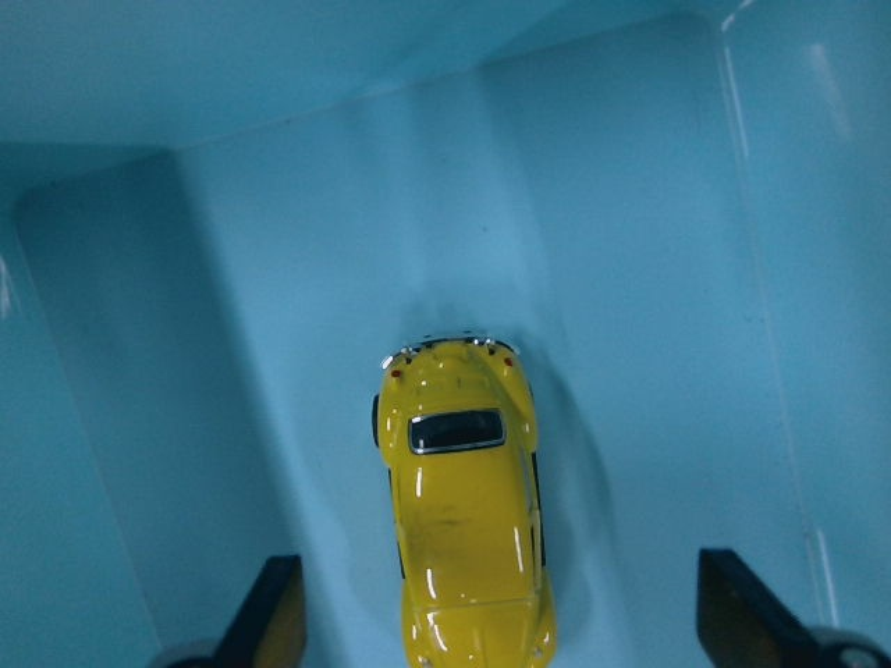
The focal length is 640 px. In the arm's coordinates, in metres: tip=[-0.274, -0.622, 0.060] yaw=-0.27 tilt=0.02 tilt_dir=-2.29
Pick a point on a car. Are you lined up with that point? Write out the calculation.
Car: at (453, 411)
Where the gripper would land: (494, 550)
Gap right in the image ≈ -0.010 m
Gap up in the image ≈ 0.038 m
Image right, in the arm's axes = (cos(yaw), sin(yaw)) = (cos(-0.27), sin(-0.27)) = (0.964, -0.267)
Image up, in the arm's axes = (-sin(yaw), cos(yaw)) = (0.267, 0.964)
Move = gap right × image right + gap up × image up = -0.010 × (0.964, -0.267) + 0.038 × (0.267, 0.964) = (0.001, 0.039) m
New position = tip + move = (-0.274, -0.622) + (0.001, 0.039) = (-0.273, -0.583) m
Length of the move = √(0.001² + 0.039²) = 0.039 m
Lined up (within 0.02 m)? 0.039 ≥ 0.02, so no
